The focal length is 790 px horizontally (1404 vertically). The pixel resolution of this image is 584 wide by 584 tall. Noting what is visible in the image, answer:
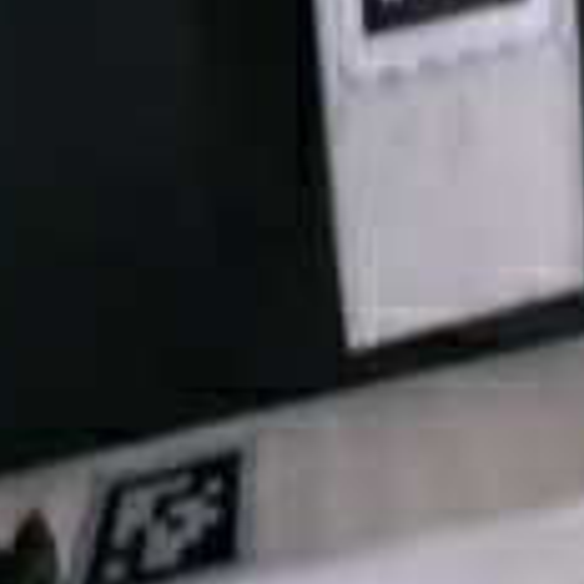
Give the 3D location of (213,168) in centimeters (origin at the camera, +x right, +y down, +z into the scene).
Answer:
(-1.2, -1.1, 12.2)

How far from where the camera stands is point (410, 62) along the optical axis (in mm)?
90

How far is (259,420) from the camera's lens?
0.127m

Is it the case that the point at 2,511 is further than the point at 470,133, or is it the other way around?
the point at 2,511

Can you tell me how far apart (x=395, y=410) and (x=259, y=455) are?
2.1cm

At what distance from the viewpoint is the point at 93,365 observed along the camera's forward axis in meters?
0.126

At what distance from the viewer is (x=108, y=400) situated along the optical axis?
0.127 metres

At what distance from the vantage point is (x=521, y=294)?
95mm

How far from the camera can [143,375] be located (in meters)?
0.127

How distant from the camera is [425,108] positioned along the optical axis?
0.091m

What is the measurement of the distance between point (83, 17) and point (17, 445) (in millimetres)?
39

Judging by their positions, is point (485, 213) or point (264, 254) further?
point (264, 254)

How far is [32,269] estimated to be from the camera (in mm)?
124

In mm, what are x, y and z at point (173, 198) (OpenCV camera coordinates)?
(-18, -8, 123)

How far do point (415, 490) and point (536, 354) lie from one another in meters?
0.030

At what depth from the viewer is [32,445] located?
128mm

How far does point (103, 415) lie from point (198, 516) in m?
0.024

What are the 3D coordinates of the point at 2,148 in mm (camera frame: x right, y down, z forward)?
(-43, -12, 121)

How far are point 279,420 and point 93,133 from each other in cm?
3.7

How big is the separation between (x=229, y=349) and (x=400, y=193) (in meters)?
0.042

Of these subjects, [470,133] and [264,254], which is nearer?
[470,133]
